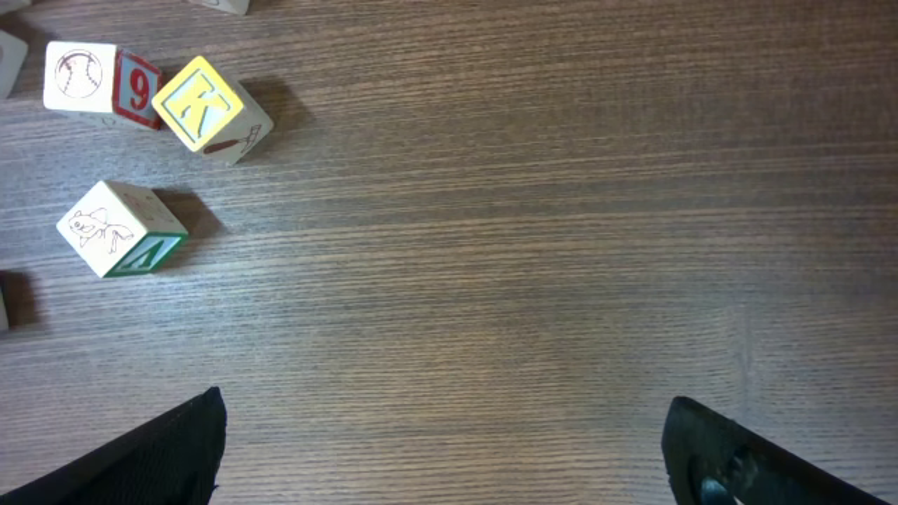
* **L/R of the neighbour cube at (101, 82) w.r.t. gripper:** left
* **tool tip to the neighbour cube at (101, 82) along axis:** 0.13 m
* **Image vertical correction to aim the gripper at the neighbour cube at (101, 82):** up
